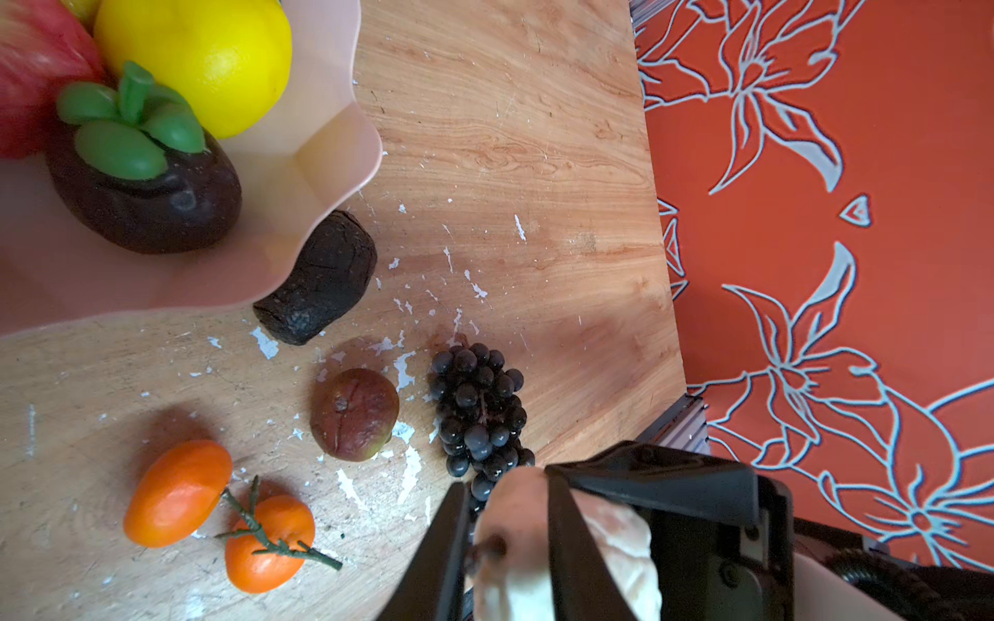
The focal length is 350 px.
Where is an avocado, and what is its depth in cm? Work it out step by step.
Location: (322, 280)
Edges: (277, 338), (364, 231)
Size in the image = √((364 - 277)² + (338 - 231)²) = 138 px
Physical size ≈ 7.7 cm
Distance from the camera = focal length × physical size / size in the image = 350 × 7.7 / 138 = 19.5 cm
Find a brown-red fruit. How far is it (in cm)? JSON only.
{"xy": [355, 415], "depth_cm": 21.1}
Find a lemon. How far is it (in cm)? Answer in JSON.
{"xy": [198, 53], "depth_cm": 15.5}
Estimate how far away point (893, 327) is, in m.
0.496
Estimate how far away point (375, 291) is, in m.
0.269
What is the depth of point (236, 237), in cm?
18.3
